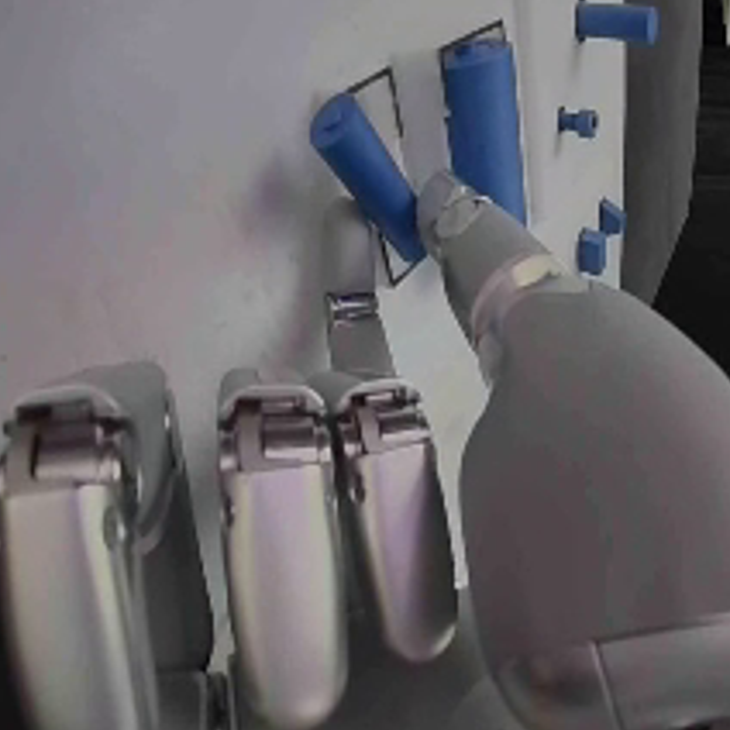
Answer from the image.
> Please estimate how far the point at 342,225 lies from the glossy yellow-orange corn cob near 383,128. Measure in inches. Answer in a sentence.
The camera can't see the glossy yellow-orange corn cob from here.
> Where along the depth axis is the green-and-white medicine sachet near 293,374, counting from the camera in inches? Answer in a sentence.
I can't find the green-and-white medicine sachet in this picture.
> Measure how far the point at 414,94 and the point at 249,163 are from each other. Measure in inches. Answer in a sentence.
It comes to 2.6 inches.
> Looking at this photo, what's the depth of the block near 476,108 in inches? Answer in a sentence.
It's about 5.4 inches away.
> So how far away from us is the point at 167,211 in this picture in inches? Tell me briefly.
4.3 inches from the camera.
